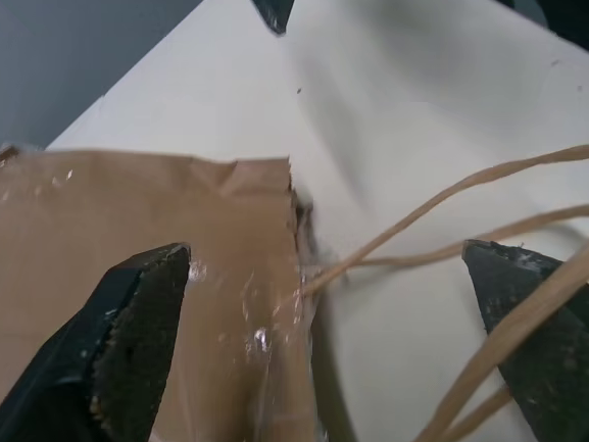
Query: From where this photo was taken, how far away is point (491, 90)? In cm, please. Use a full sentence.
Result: The estimated depth of point (491, 90) from the camera is 17.3 cm.
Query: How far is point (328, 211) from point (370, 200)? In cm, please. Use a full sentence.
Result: As the crow flies, point (328, 211) to point (370, 200) is 2.2 cm.
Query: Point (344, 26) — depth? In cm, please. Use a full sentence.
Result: From where the picture was taken, point (344, 26) is about 27.9 cm away.
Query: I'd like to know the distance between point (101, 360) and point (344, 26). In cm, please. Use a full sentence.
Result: The distance of point (101, 360) from point (344, 26) is about 27.7 cm.
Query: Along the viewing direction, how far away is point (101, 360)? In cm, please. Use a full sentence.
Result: Seen from the camera, point (101, 360) lies at a depth of 6.0 cm.
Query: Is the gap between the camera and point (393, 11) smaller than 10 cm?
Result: no
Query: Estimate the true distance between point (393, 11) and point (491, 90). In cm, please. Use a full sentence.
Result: The distance from point (393, 11) to point (491, 90) is 11.3 cm.
